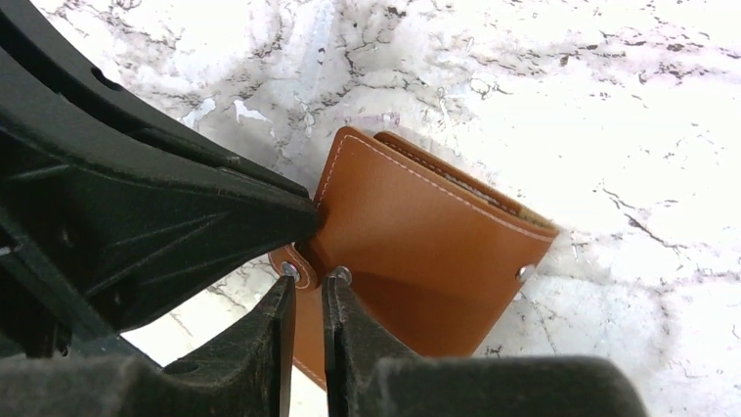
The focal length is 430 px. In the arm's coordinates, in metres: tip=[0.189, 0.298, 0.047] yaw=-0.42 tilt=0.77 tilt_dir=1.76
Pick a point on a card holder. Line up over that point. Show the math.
Card holder: pixel (420, 250)
Going straight down, the gripper lands at: (335, 268)
Gap right in the image ≈ 0.033 m
Gap up in the image ≈ 0.012 m
Image right, in the arm's axes = (cos(yaw), sin(yaw)) = (cos(-0.42), sin(-0.42)) = (0.913, -0.408)
Image up, in the arm's axes = (-sin(yaw), cos(yaw)) = (0.408, 0.913)
Move = gap right × image right + gap up × image up = 0.033 × (0.913, -0.408) + 0.012 × (0.408, 0.913) = (0.035, -0.003) m
Target = tip + move = (0.189, 0.298) + (0.035, -0.003) = (0.224, 0.295) m
Length of the move = √(0.035² + (-0.003)²) = 0.035 m
Lined up already (within 0.02 m)? 0.035 ≥ 0.02, so no
